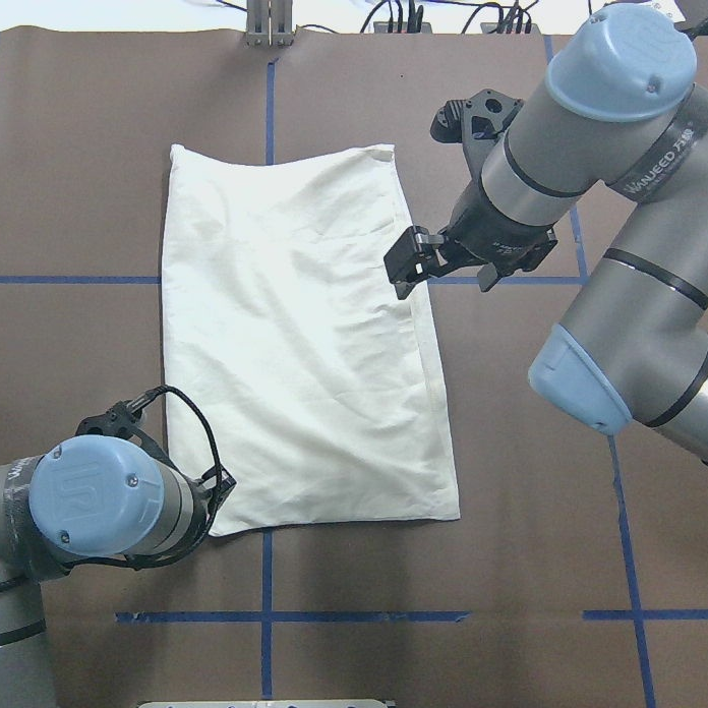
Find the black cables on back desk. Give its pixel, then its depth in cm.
(399, 12), 113.8 cm
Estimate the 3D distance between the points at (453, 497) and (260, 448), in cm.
22.3
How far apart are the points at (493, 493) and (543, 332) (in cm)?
21.8
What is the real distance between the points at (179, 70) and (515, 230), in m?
0.648
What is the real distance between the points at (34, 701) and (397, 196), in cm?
71.5
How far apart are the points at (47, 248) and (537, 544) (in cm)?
69.1
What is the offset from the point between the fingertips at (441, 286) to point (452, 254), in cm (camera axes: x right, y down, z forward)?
-1.0, -1.8, -8.9
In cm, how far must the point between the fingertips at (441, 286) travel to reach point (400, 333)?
14.9
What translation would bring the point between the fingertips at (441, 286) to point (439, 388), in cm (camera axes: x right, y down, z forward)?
2.3, 10.7, 11.7
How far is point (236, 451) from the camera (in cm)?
79.9
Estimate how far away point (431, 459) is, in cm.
81.1
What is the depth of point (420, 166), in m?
0.968
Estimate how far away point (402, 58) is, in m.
1.027
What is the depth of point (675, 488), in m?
0.810
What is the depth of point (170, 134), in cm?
97.7
